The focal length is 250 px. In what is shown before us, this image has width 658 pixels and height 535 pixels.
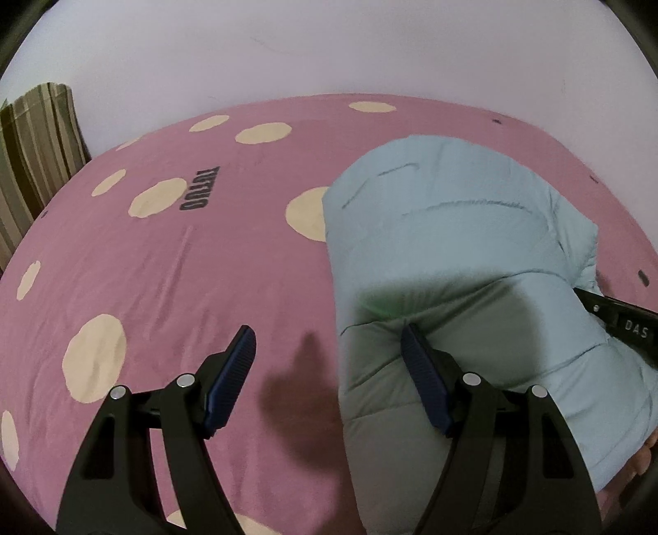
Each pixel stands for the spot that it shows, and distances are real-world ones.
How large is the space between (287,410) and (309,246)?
0.467 feet

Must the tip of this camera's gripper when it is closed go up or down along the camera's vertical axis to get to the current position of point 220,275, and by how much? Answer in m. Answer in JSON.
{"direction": "up", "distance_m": 0.026}

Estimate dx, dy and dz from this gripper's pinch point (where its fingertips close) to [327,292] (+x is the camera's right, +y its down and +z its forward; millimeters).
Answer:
(0, -14, 69)

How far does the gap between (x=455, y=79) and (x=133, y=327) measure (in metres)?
0.909

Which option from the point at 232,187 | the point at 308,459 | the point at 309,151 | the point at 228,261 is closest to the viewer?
the point at 308,459

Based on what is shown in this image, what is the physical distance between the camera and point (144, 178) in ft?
1.172

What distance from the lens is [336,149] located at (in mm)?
358

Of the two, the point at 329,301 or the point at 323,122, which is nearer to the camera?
the point at 329,301

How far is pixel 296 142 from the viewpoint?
15.01 inches

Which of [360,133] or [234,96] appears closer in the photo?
[360,133]

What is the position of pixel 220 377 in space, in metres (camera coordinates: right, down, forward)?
(-0.037, 0.038, 0.074)

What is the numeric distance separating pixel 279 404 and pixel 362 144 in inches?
14.57

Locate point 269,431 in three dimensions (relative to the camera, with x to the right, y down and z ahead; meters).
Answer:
(-0.036, 0.102, 0.129)

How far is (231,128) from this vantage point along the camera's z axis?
461mm

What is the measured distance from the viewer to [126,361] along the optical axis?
0.150 meters

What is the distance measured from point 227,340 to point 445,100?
830 millimetres

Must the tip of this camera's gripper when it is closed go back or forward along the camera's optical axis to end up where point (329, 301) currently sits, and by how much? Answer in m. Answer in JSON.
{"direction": "forward", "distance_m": 0.064}

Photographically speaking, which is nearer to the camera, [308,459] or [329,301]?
[308,459]

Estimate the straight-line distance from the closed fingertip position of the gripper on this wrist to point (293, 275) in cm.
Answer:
8.9

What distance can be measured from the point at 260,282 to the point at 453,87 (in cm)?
79.2

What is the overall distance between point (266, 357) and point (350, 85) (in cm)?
71.6

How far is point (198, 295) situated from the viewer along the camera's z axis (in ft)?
0.649

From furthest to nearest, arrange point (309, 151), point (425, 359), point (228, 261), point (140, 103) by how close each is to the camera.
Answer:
point (140, 103), point (309, 151), point (228, 261), point (425, 359)

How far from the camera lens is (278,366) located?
159 mm

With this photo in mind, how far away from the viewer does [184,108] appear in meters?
0.579

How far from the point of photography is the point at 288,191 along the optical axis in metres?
0.289

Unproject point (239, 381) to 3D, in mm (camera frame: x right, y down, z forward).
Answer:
(-35, 46, 89)
